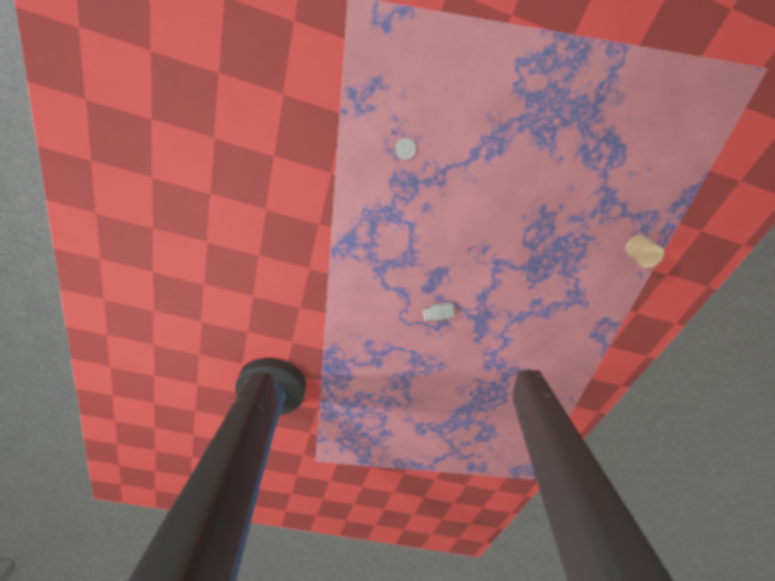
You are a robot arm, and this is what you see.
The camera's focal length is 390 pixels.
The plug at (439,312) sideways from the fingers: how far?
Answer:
Right 2.3 inches.
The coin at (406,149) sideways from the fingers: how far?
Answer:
Right 0.6 inches.
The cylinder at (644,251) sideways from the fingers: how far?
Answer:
Right 10.0 inches.
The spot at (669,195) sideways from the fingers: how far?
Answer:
Right 10.9 inches.
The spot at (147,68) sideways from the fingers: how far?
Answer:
Left 8.1 inches.
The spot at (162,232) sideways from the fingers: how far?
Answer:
Left 9.4 inches.
